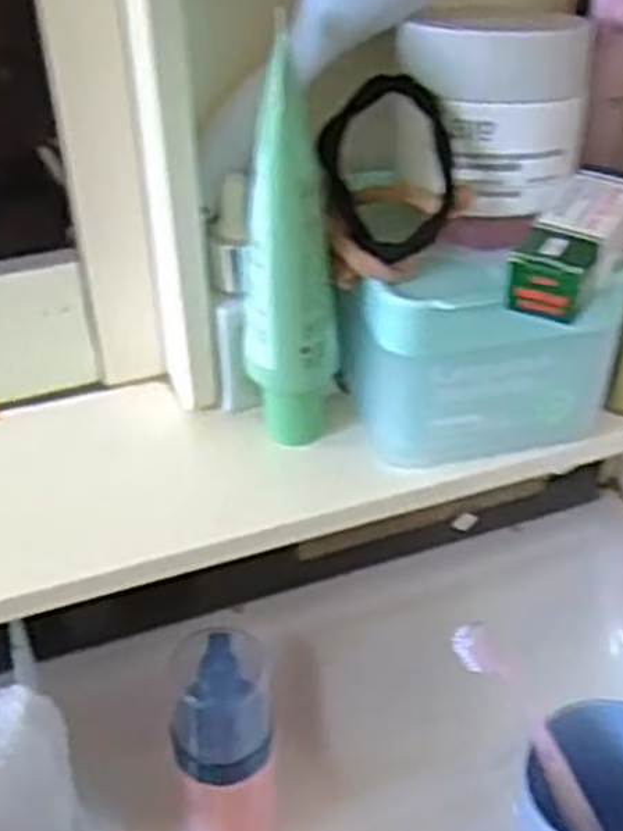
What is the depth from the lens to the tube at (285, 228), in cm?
37.1
